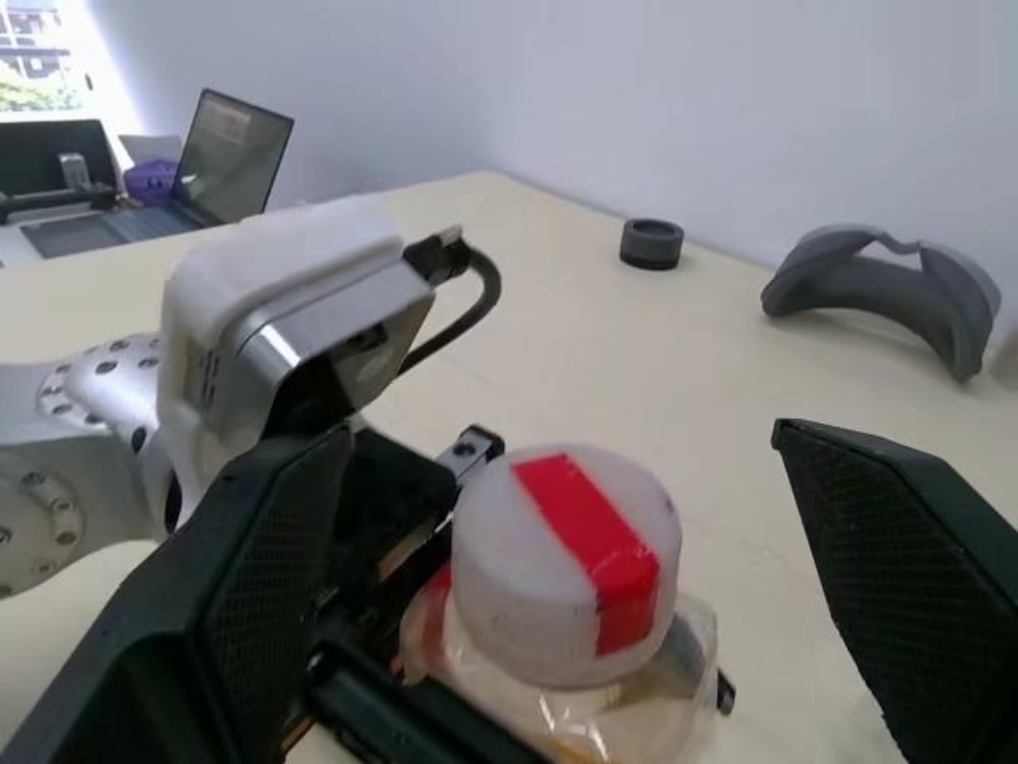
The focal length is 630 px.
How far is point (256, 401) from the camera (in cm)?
11.3
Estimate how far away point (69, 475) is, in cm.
17.7
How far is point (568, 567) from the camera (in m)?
0.10
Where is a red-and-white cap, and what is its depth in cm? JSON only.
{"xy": [567, 534], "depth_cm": 10.1}
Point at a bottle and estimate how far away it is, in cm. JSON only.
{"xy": [557, 621], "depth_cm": 9.3}
